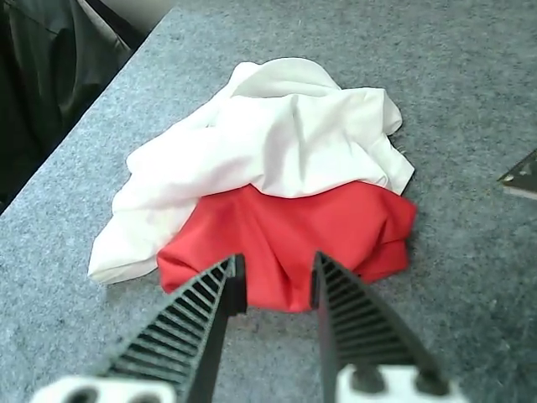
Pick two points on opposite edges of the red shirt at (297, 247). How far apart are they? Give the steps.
Physical size ≈ 18.4 cm
Edges: (158, 253), (407, 243)
Size in pixels = √((407 - 158)² + (253 - 243)²) = 249 px
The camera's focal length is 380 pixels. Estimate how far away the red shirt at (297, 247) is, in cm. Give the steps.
Distance = focal length × physical size / size in pixels = 380 × 18.4 / 249 = 28.1 cm
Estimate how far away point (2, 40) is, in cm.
51.2
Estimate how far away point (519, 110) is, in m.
0.320
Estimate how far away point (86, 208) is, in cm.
38.9
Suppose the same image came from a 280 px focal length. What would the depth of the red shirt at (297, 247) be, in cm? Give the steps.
Distance = focal length × physical size / size in pixels = 280 × 18.4 / 249 = 20.7 cm
